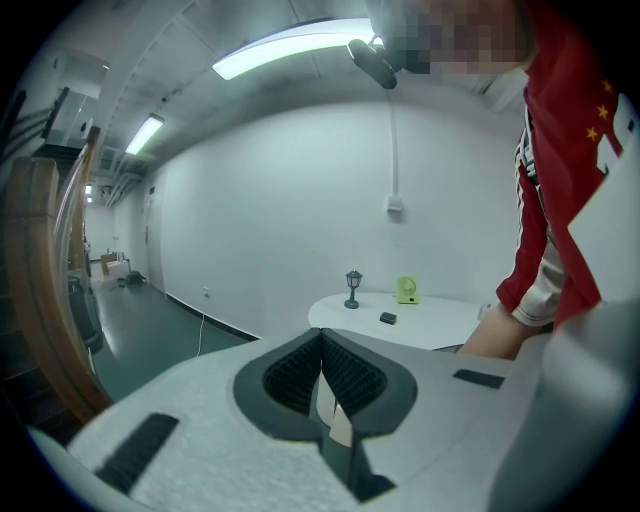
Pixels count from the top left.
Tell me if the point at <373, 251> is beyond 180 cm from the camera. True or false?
False
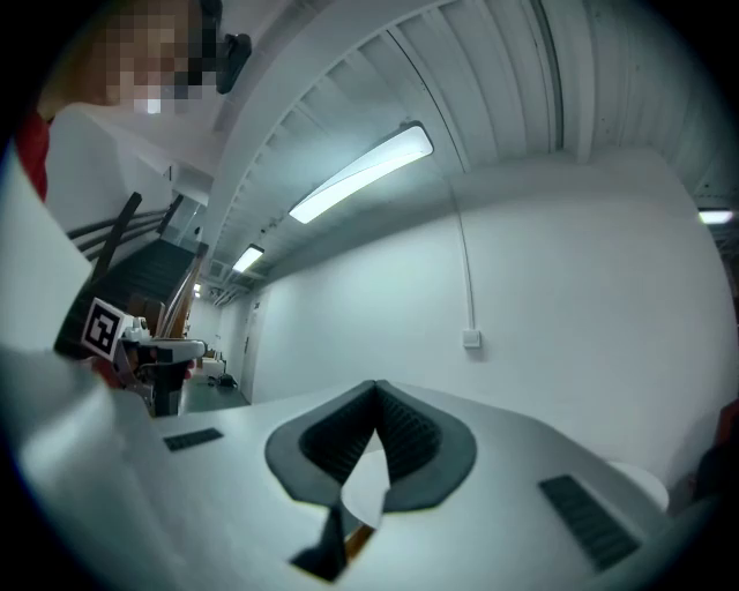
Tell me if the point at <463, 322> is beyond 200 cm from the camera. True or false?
False
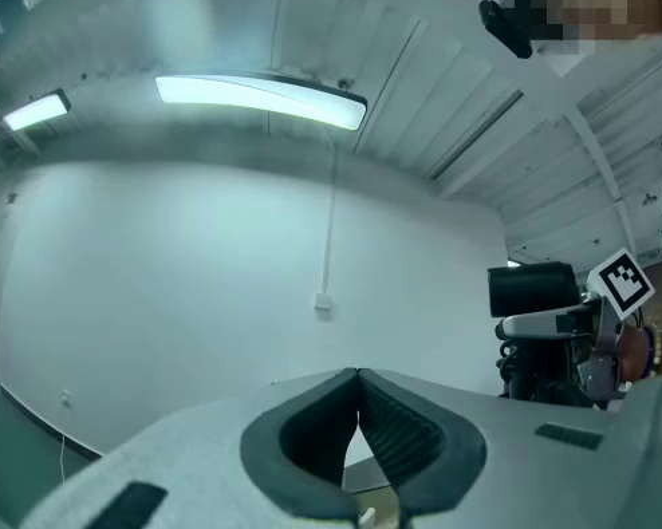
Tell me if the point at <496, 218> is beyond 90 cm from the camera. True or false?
True
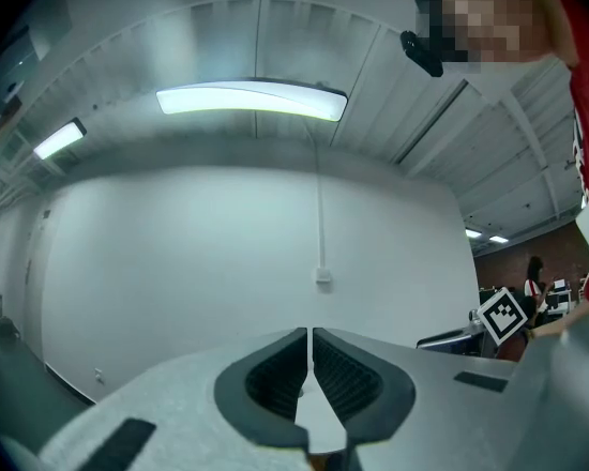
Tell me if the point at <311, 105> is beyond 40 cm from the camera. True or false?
True
